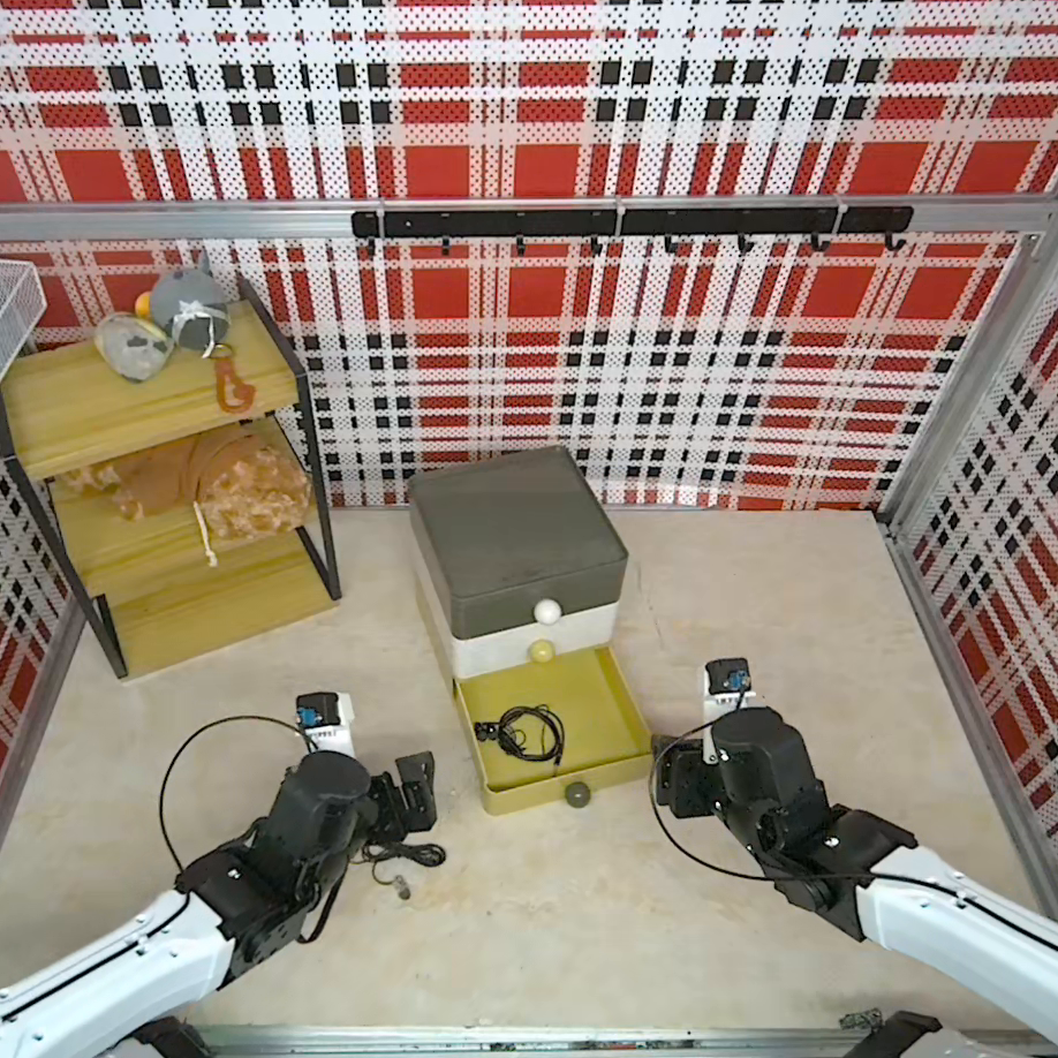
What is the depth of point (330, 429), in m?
1.19
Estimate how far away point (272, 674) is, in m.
1.08
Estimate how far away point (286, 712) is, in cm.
72.5
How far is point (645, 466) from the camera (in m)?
1.25
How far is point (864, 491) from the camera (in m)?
1.25
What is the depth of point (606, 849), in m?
0.92
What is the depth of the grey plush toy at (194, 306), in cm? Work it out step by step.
Edges: (170, 270), (217, 342)
True span ≈ 9.0 cm
Apparent span = √((217 − 170)² + (342 − 270)²) = 86 px
Focal length ≈ 840 px
Distance = focal length × true span ÷ apparent span = 840 × 9.0 ÷ 86 = 87.9 cm
